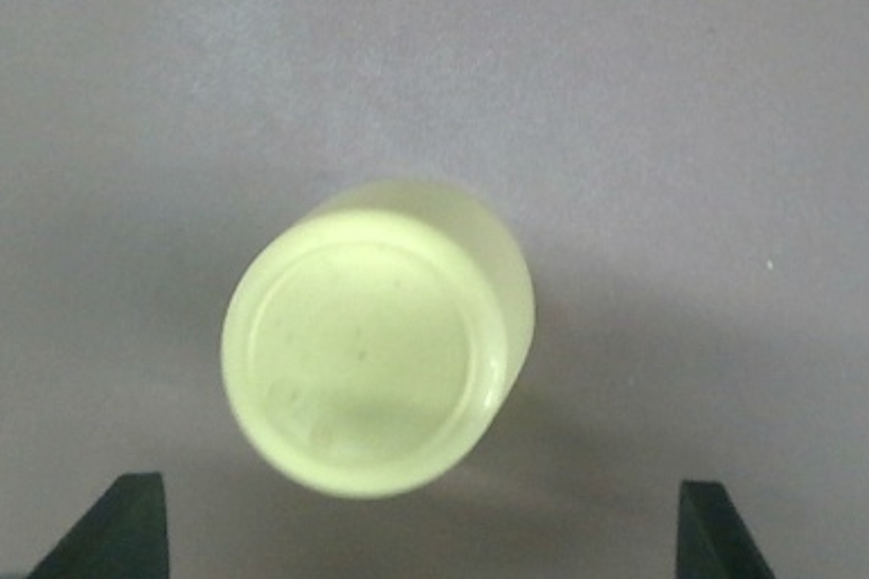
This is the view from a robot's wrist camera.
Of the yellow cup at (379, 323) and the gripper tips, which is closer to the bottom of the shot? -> the gripper tips
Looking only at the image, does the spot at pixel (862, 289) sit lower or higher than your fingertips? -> higher
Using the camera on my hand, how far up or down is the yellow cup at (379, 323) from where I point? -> up 3.3 centimetres
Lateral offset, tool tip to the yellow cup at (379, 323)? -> left 1.0 centimetres
